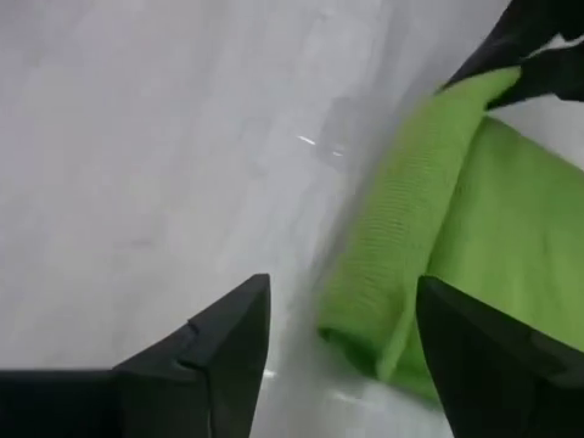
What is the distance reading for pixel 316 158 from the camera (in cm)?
18.0

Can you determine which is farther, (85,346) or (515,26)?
(515,26)

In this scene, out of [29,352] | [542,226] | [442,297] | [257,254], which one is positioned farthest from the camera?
[542,226]

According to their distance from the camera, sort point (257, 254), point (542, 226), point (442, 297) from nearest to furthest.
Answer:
1. point (442, 297)
2. point (257, 254)
3. point (542, 226)

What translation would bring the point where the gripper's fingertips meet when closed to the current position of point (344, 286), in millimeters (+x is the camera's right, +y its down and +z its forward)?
(4, 4, 29)

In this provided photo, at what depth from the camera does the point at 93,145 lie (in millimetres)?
149

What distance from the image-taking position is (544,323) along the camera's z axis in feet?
0.590

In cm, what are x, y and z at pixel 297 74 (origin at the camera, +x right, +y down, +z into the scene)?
(0.3, -7.3, 20.0)

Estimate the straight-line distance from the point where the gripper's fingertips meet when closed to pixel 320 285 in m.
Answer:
0.045

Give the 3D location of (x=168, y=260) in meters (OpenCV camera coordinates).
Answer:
(-0.043, 0.015, 0.139)

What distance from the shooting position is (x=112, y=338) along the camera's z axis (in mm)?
123

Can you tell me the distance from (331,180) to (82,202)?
0.325 ft

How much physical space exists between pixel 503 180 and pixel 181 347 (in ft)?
0.655

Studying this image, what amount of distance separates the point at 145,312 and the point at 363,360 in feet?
0.248

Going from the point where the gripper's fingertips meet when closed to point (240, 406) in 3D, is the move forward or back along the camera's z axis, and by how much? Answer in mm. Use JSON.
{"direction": "back", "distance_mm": 32}

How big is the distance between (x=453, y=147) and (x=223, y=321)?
0.136 meters

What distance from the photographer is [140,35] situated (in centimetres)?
17.8

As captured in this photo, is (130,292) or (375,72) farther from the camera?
(375,72)

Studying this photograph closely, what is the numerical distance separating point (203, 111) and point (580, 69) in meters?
0.170

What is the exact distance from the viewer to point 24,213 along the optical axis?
131mm

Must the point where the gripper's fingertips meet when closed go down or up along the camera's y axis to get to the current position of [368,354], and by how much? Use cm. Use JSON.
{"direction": "down", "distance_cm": 2.7}

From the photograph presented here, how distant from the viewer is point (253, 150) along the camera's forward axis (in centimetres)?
17.1

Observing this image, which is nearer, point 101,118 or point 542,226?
point 101,118

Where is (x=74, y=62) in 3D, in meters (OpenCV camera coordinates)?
(-0.088, -0.063, 0.162)

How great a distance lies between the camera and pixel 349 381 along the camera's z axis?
0.139m

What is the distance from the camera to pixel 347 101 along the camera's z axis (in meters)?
0.203

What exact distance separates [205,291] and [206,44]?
0.394 ft
